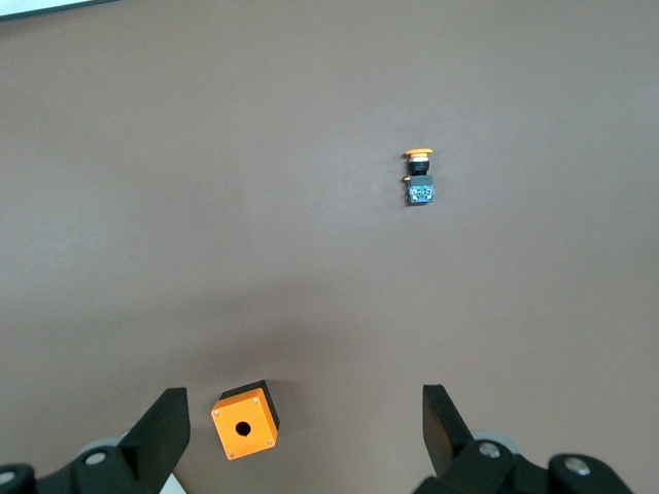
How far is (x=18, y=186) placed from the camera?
1.957 feet

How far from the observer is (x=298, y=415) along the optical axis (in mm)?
629

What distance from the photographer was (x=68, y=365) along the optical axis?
61.9 cm

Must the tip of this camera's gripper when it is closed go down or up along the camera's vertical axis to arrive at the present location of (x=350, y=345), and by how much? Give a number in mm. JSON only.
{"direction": "down", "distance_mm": 91}

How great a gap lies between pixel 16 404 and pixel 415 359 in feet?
2.072

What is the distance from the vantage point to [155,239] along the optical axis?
23.82 inches

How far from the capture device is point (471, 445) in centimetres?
11.1

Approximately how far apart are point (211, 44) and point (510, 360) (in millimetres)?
663

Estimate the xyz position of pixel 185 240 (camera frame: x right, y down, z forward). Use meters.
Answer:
(-0.222, -0.013, 0.606)

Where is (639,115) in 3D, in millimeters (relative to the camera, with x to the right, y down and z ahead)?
(465, -201, 595)

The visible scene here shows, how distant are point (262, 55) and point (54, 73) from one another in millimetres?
309

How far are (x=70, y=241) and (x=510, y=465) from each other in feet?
2.217

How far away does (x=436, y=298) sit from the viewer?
0.616 meters

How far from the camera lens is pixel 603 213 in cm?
60.7

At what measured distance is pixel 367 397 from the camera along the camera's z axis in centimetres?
62.8

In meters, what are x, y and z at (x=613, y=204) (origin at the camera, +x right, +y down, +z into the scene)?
(0.432, -0.068, 0.606)

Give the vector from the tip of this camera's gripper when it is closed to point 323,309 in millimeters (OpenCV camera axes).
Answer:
(-2, 34, 452)

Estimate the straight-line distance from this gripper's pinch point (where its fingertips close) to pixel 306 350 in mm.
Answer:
468

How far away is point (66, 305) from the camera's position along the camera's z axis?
611mm

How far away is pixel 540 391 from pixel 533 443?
0.283 ft

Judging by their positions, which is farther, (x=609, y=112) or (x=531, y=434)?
(x=531, y=434)

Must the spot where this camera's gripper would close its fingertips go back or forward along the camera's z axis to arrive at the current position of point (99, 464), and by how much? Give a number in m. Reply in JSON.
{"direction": "back", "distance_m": 0.062}

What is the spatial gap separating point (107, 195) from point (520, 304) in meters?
0.655
